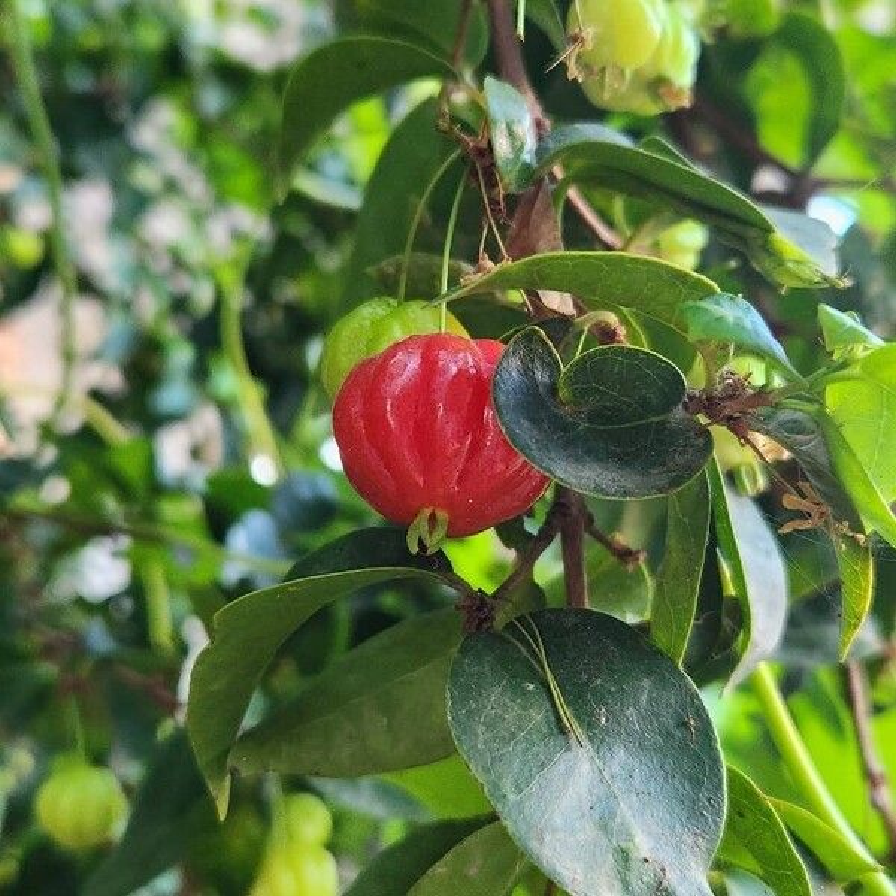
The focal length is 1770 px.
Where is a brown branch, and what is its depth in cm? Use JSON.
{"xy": [574, 547], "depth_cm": 22.1}
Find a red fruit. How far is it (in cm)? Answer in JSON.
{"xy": [432, 438], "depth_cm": 20.3}
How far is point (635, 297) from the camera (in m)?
0.198
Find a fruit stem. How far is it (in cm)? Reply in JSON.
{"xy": [418, 218], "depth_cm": 24.4}
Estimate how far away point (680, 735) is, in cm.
19.7
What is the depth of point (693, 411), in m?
0.199
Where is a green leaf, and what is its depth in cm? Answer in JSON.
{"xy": [274, 627], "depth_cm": 21.5}
